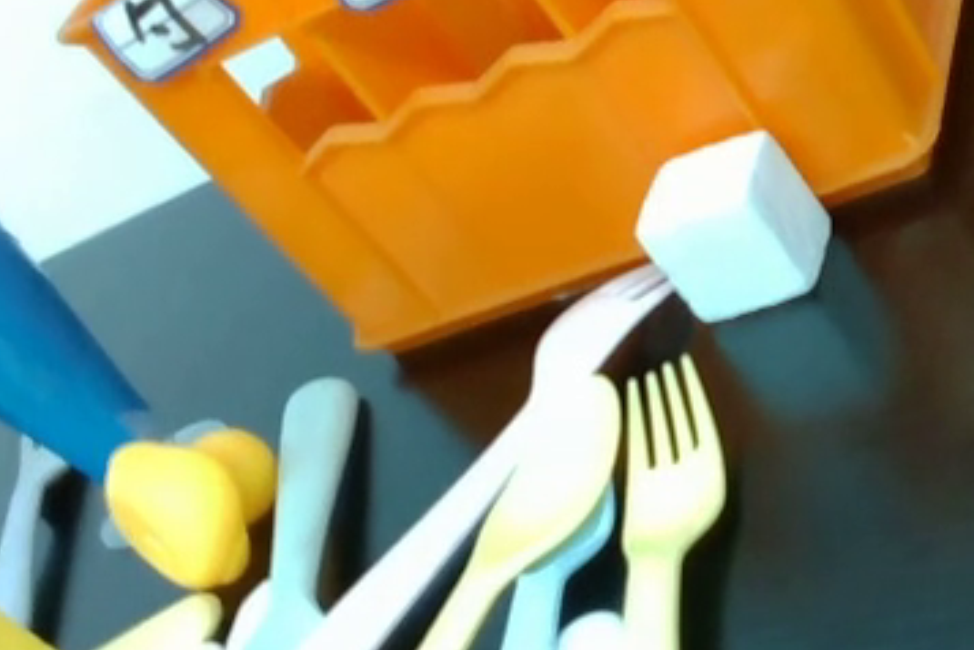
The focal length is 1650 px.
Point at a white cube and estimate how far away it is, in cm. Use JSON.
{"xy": [732, 225], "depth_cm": 40.9}
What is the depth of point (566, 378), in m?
0.439
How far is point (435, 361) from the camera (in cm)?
49.6
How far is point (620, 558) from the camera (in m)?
0.385
